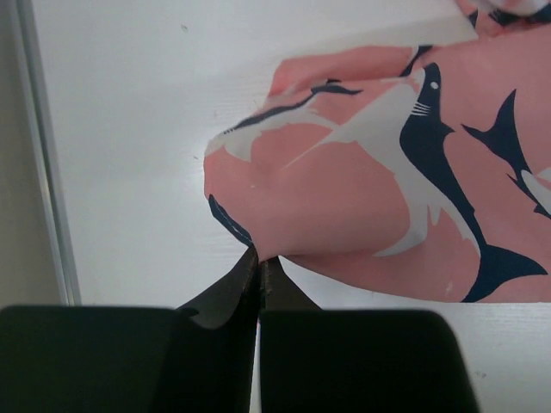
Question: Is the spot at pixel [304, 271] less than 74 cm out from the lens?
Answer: Yes.

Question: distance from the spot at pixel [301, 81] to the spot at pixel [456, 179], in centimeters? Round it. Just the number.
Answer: 14

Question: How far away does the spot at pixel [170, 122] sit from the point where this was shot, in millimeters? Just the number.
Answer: 316

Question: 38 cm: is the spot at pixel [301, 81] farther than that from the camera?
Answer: No.

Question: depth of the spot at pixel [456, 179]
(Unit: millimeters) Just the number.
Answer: 241

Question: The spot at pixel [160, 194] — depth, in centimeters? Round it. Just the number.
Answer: 33

